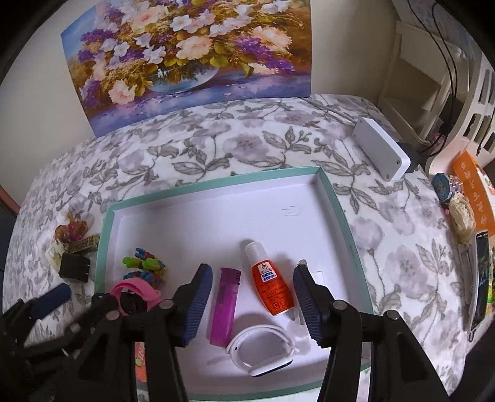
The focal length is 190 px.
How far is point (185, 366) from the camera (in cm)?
14.4
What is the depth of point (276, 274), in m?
0.17
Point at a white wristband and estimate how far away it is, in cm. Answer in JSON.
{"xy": [262, 349], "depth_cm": 15.2}
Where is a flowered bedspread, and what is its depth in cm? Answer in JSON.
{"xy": [217, 148], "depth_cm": 28.7}
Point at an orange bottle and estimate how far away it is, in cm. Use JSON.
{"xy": [272, 284], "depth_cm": 16.5}
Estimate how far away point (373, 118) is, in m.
0.32
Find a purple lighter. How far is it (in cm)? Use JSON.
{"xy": [224, 306], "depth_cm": 16.7}
